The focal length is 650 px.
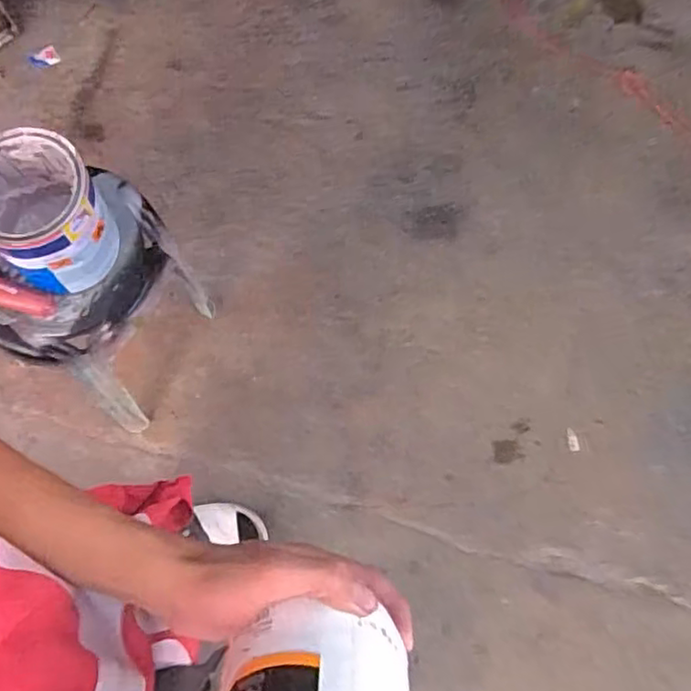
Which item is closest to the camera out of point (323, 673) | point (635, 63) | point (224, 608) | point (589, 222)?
point (323, 673)

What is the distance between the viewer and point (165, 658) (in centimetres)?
43.3

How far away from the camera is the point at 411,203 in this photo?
150.7cm

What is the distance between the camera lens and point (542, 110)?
5.248ft

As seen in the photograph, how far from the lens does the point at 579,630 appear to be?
4.237 feet

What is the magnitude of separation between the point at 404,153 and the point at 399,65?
0.242 meters

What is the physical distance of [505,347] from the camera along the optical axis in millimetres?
1442

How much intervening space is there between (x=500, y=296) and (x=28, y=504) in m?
1.242

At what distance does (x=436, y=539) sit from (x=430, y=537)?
0.035 ft

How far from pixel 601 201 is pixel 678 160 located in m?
0.217

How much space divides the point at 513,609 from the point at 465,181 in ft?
2.957

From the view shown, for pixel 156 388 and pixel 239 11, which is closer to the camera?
pixel 156 388

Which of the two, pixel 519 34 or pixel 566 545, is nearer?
pixel 566 545

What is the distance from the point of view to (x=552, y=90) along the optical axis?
161.6cm

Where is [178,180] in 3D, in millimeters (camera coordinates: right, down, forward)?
(-387, -381, 1442)

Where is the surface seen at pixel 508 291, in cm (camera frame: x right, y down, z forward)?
(34.1, -12.0, 146.4)

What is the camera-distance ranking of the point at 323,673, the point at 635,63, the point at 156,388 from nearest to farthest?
the point at 323,673, the point at 156,388, the point at 635,63

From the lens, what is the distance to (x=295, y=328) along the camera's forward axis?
1.382 m

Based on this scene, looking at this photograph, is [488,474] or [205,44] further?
[205,44]

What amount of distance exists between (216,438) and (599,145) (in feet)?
3.585

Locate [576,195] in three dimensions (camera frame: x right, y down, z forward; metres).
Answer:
(0.503, -0.339, 1.526)

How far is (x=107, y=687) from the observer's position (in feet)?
1.136

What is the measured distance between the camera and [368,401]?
137.9cm
